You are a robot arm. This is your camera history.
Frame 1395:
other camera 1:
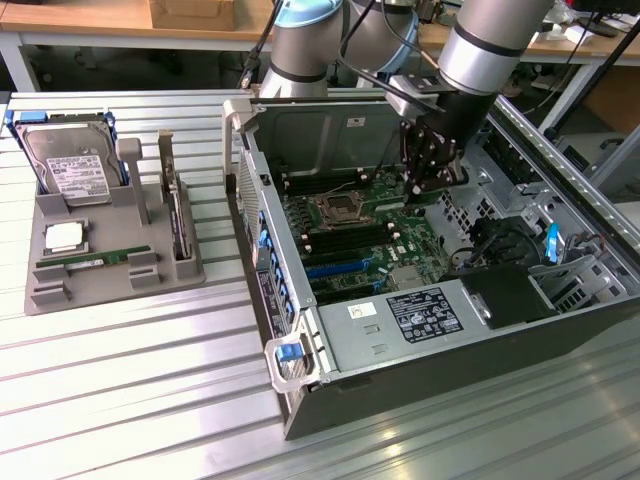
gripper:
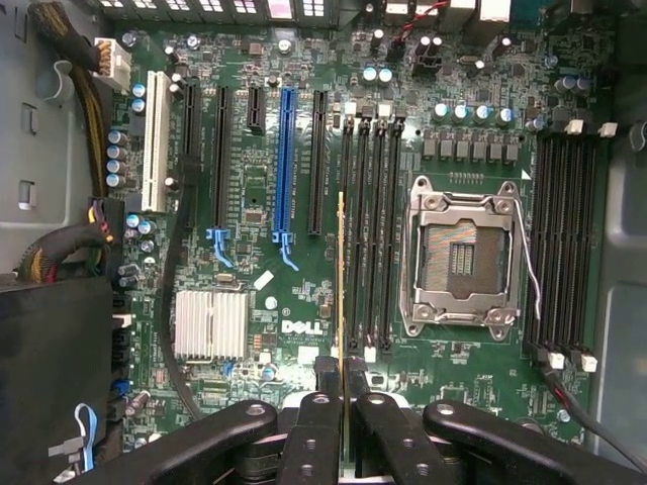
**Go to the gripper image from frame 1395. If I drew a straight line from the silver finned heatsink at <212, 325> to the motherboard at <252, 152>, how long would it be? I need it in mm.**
~114 mm.

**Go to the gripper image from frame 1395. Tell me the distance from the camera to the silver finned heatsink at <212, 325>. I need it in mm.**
~253 mm.

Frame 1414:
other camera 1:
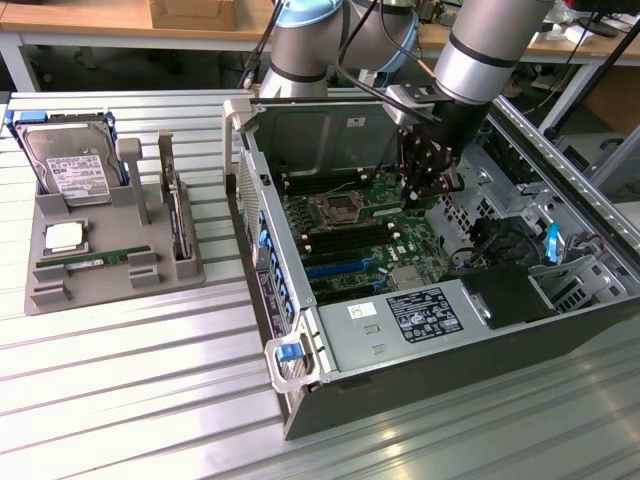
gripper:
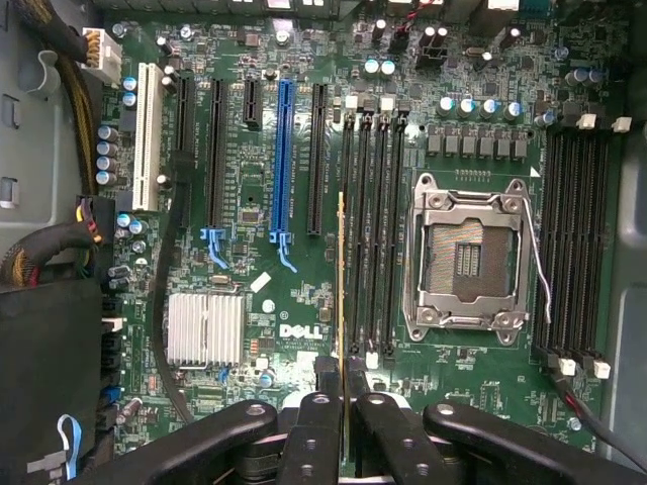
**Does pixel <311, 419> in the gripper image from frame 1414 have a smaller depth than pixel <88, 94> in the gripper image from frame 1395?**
Yes.

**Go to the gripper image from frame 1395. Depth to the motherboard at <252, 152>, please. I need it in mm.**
~256 mm.

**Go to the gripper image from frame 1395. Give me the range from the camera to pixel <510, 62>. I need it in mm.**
~253 mm.

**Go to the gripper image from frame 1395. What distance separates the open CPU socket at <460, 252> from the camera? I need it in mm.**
~254 mm.

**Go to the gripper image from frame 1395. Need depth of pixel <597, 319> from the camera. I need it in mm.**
~255 mm.

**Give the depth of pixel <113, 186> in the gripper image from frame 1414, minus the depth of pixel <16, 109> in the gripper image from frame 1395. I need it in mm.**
56 mm.

